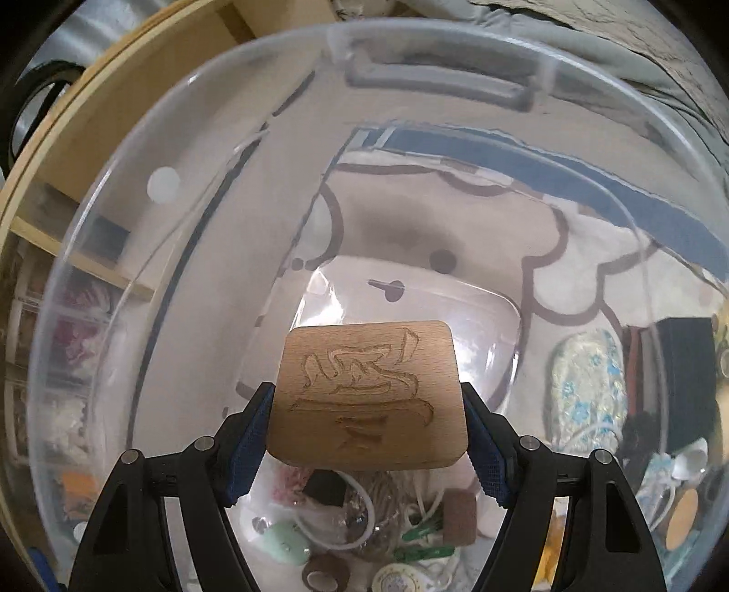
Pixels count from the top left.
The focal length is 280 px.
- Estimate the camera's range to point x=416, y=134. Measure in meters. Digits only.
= 0.282
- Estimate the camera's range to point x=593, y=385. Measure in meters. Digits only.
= 0.174
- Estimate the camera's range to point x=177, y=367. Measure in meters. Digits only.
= 0.292
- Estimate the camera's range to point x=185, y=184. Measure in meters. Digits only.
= 0.376
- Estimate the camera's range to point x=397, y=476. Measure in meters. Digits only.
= 0.199
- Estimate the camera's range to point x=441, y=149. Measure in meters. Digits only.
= 0.264
